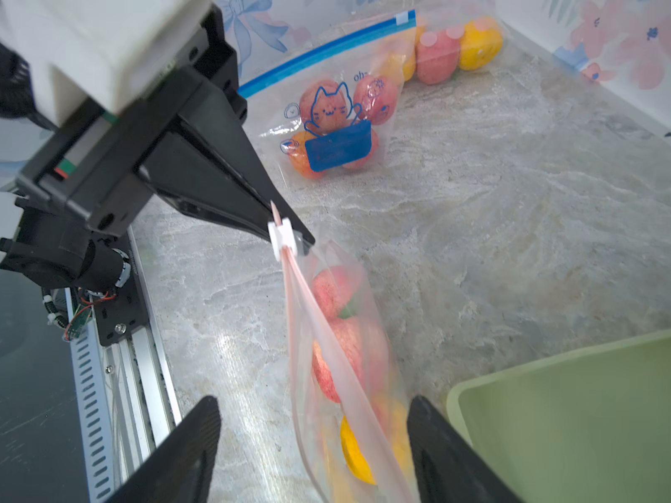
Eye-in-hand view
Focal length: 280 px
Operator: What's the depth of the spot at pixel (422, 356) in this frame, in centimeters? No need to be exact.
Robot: Estimated at 34 centimeters.
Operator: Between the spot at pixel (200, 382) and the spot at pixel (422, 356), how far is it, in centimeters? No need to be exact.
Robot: approx 28 centimeters
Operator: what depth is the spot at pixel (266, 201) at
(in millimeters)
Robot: The depth is 124 millimeters.
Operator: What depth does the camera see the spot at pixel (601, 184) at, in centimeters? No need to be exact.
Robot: I'd say 39 centimeters.
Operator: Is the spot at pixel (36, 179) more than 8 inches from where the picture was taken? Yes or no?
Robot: No
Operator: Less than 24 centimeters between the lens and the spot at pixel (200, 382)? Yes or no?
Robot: No
